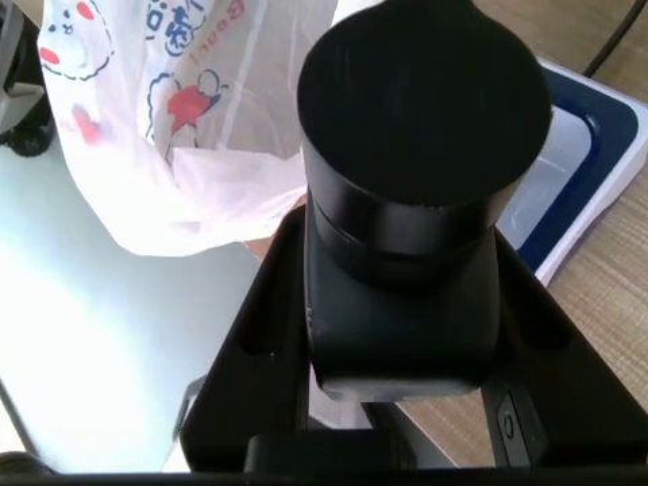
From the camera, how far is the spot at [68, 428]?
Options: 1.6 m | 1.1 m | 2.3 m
1.6 m
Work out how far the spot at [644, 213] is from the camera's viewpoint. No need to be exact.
0.2 m
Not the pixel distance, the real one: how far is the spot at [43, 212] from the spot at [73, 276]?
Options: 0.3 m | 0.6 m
0.3 m
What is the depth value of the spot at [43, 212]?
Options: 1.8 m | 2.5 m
1.8 m
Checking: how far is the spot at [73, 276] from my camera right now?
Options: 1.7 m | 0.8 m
1.7 m
